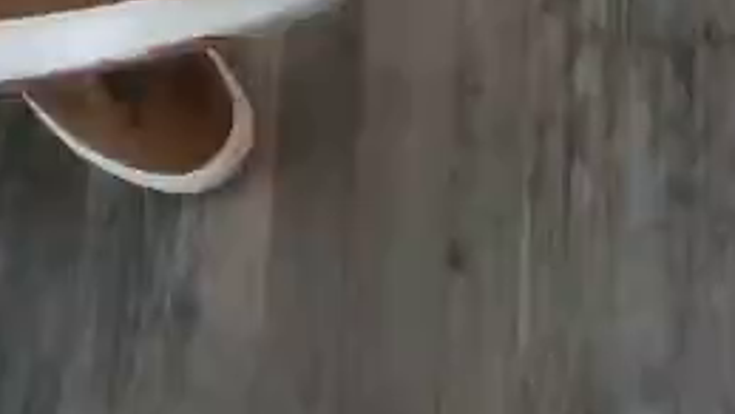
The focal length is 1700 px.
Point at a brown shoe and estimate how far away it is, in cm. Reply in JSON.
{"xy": [166, 126], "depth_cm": 107.5}
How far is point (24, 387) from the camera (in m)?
1.103
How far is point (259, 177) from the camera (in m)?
1.130
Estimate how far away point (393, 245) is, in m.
1.105
